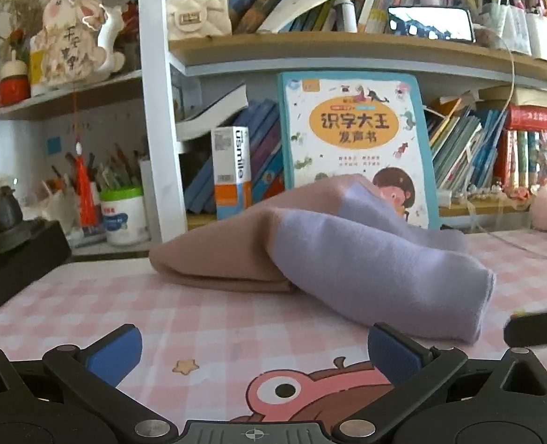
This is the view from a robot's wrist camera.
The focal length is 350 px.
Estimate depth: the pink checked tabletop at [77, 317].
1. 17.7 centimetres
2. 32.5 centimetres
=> 2. 32.5 centimetres
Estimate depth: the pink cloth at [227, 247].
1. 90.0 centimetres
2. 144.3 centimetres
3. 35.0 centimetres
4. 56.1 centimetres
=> 3. 35.0 centimetres
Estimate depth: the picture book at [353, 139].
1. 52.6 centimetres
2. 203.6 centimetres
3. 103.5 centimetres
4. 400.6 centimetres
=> 1. 52.6 centimetres
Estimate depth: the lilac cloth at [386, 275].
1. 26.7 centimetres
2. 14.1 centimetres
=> 1. 26.7 centimetres
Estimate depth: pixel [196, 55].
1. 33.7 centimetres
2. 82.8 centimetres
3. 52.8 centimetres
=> 3. 52.8 centimetres
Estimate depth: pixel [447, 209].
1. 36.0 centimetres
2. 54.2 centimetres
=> 2. 54.2 centimetres
